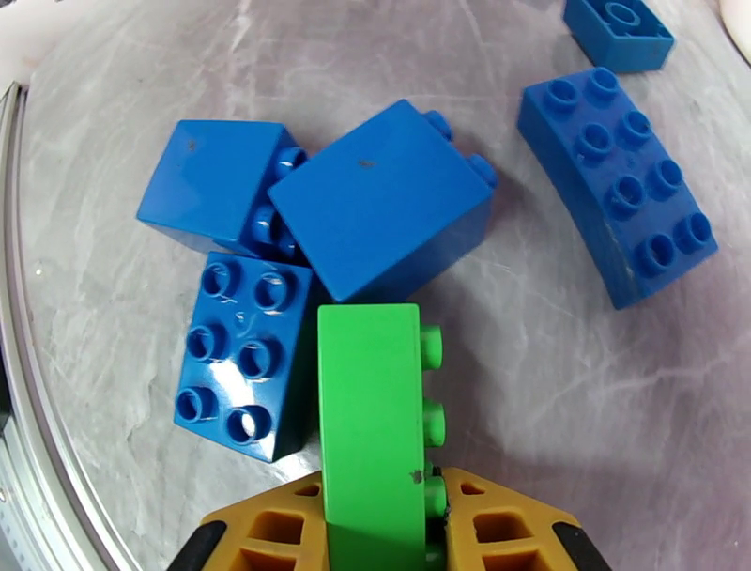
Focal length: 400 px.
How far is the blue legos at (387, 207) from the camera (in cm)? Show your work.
Real size: about 3.8 cm
Edge pixels: (310, 261), (462, 156)
Apparent size = sqrt((462 - 310)^2 + (261 - 156)^2) = 185 px
Depth = focal length * real size / apparent size = 400 * 3.8 / 185 = 8.2 cm
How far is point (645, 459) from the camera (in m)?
0.085
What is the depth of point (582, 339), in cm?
9.6
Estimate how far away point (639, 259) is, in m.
0.078
